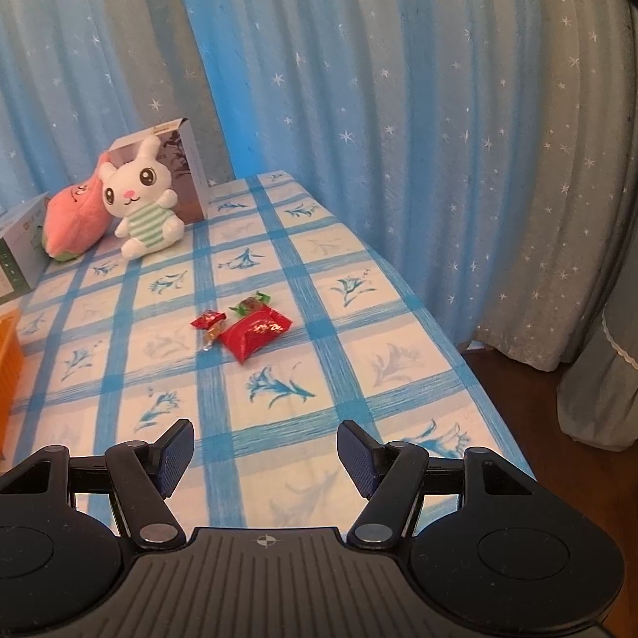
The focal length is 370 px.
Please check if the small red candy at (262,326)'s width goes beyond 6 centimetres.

no

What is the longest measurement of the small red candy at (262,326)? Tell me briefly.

close to 6.4 centimetres

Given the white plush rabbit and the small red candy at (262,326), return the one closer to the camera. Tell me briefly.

the small red candy

